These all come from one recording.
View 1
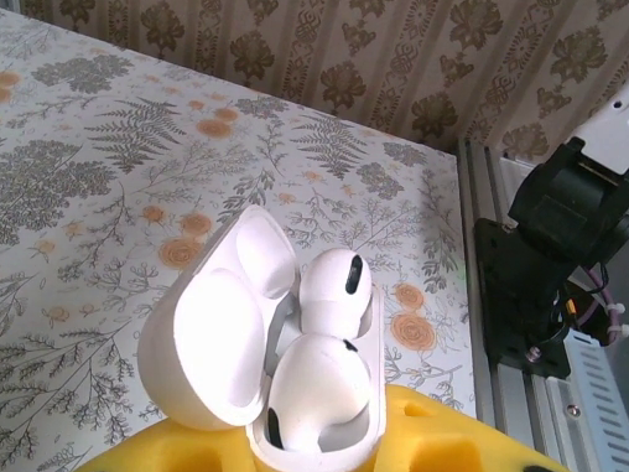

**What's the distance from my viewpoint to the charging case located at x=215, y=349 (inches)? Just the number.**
2.8

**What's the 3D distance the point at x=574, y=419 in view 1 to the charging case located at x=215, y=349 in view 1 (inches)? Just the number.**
15.6

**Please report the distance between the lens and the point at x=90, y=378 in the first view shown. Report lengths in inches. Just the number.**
11.9

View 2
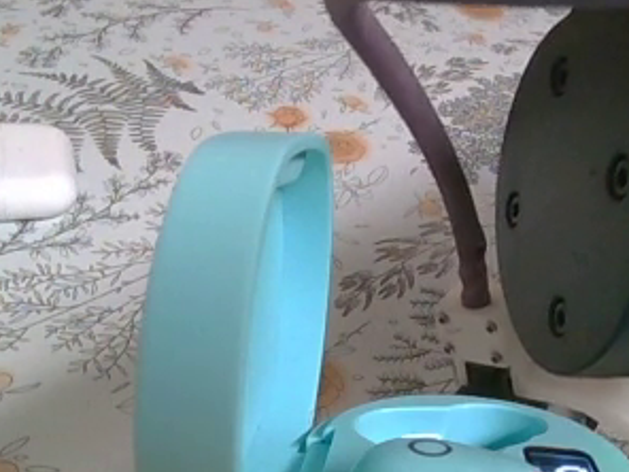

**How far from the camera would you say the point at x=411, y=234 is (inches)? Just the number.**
16.6

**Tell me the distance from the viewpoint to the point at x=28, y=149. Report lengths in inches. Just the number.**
16.0

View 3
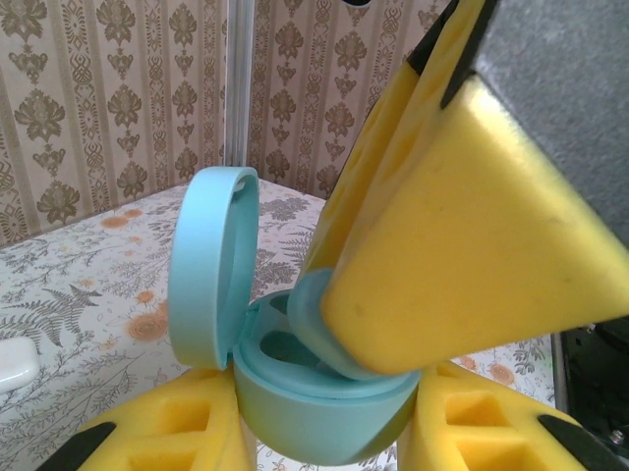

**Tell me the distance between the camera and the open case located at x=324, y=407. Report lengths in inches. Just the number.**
2.5

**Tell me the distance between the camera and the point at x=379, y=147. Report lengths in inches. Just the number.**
3.2

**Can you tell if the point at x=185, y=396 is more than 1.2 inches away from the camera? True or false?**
true

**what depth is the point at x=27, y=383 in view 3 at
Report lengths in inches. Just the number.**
13.7

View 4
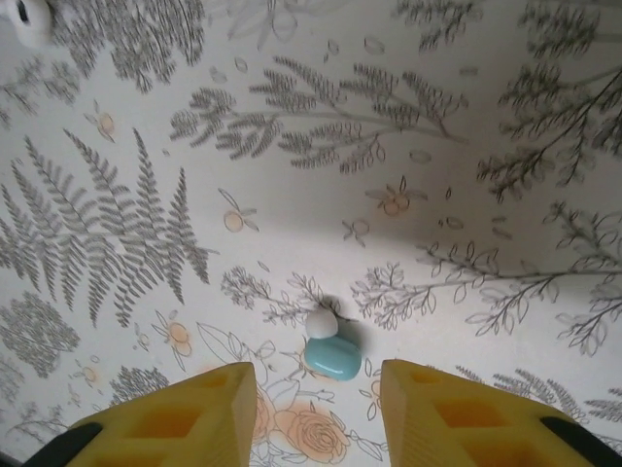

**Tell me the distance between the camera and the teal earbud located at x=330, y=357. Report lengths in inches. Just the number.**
5.6

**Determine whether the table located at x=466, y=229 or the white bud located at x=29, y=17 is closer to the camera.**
table

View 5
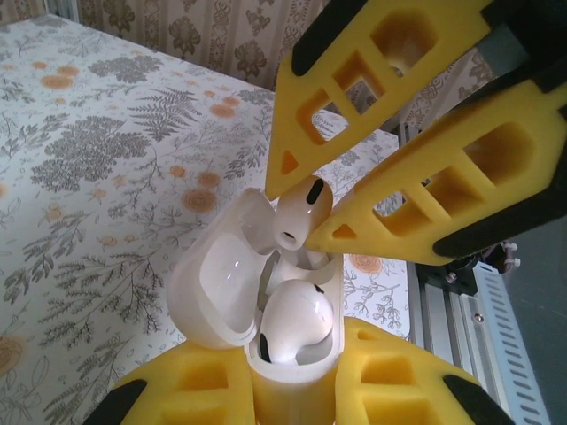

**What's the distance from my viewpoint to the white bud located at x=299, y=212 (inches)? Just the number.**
3.6

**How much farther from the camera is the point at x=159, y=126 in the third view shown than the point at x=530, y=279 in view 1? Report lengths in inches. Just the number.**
12.0

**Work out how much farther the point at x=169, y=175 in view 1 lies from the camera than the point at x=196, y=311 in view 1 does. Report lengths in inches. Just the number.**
16.1

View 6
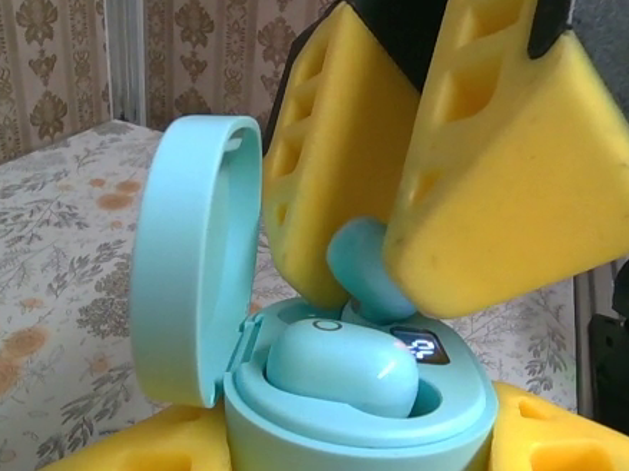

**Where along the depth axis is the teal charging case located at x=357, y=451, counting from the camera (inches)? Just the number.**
2.5

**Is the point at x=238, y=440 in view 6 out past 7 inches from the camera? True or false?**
false

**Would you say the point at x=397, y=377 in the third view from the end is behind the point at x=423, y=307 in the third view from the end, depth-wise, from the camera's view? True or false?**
false

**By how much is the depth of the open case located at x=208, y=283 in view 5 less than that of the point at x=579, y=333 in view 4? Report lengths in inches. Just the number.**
1.8

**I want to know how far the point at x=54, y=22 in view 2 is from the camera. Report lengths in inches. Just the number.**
21.4

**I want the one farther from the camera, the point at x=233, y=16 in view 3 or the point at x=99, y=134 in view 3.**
point at x=233, y=16 in view 3

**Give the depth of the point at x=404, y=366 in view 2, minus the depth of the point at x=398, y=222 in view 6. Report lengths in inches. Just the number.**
10.7

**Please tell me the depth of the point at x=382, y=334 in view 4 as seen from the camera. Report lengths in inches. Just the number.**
5.5

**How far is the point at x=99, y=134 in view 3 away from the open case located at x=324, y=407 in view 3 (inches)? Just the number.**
28.0

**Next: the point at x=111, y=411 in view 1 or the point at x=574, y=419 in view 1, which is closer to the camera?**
point at x=111, y=411 in view 1

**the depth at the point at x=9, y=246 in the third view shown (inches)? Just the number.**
20.8

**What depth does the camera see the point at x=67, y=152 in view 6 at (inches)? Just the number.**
30.4

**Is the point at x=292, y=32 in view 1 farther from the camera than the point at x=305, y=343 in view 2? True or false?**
true

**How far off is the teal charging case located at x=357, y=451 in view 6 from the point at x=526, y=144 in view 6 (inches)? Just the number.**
1.7

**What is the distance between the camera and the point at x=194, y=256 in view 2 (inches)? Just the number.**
2.6

